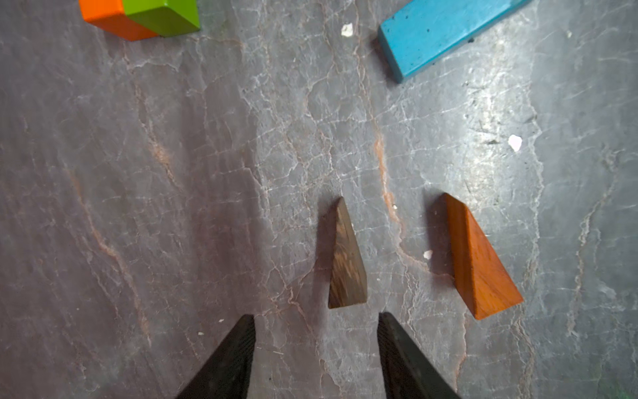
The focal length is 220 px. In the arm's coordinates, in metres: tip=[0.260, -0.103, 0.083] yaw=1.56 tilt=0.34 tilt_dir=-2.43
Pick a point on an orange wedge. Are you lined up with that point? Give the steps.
Orange wedge: pixel (479, 266)
Spot straight below the gripper: (332, 269)
Gap right in the picture ≈ 0.079 m
Gap up in the picture ≈ 0.010 m
Picture right, in the arm's axes = (cos(yaw), sin(yaw)) = (cos(1.56), sin(1.56)) = (0.011, 1.000)
Picture up, in the arm's axes = (-sin(yaw), cos(yaw)) = (-1.000, 0.011)
Move = gap right · picture right + gap up · picture up = 0.079 · (0.011, 1.000) + 0.010 · (-1.000, 0.011) = (-0.009, 0.079) m
Target = tip + move = (0.260, -0.103) + (-0.009, 0.079) = (0.251, -0.024) m
Length of the move = √((-0.009)² + 0.079²) = 0.080 m
Lined up (within 0.02 m)? 0.080 ≥ 0.02, so no
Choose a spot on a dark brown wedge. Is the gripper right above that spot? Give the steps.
Dark brown wedge: pixel (345, 263)
Spot straight below the gripper: (332, 269)
Gap right in the picture ≈ 0.008 m
Gap up in the picture ≈ 0.004 m
Picture right, in the arm's axes = (cos(yaw), sin(yaw)) = (cos(1.56), sin(1.56)) = (0.011, 1.000)
Picture up, in the arm's axes = (-sin(yaw), cos(yaw)) = (-1.000, 0.011)
Move = gap right · picture right + gap up · picture up = 0.008 · (0.011, 1.000) + 0.004 · (-1.000, 0.011) = (-0.004, 0.008) m
Target = tip + move = (0.260, -0.103) + (-0.004, 0.008) = (0.256, -0.095) m
Length of the move = √((-0.004)² + 0.008²) = 0.009 m
Lined up (within 0.02 m)? 0.009 < 0.02, so yes
